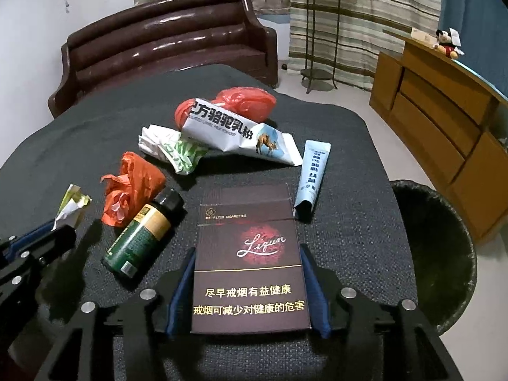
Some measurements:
Q1. Is the dark brown box at (249, 280) wider than a width of 0.079 m? (yes/no)
A1. No

Q2. Does the green-white packet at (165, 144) have to move farther from or closer to the camera to get to the dark brown box at (249, 280)?
A2. closer

Q3. Which way does the green-white packet have to go in the picture to reach the dark brown box at (249, 280)? Up or down?
A3. down

